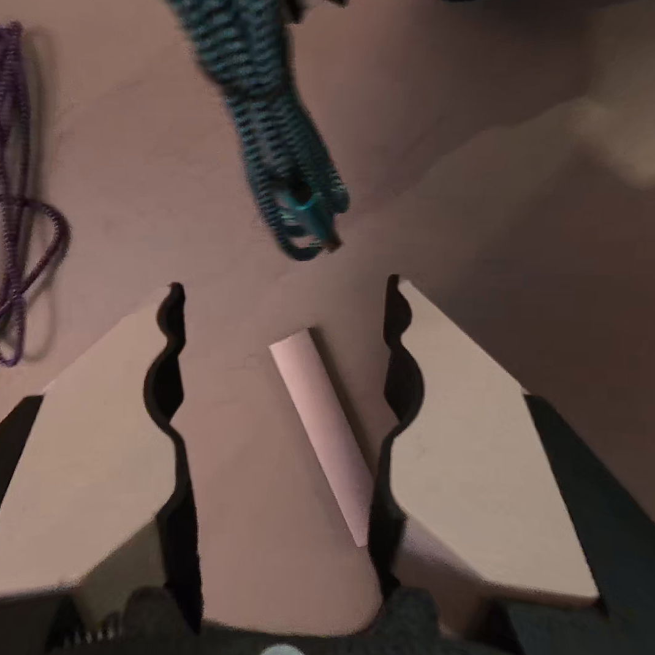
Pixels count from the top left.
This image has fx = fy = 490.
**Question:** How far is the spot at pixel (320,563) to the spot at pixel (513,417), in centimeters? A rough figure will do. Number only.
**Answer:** 19

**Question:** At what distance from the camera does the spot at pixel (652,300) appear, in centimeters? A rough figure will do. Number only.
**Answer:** 23

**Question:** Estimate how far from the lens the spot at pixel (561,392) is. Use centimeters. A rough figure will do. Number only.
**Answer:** 24

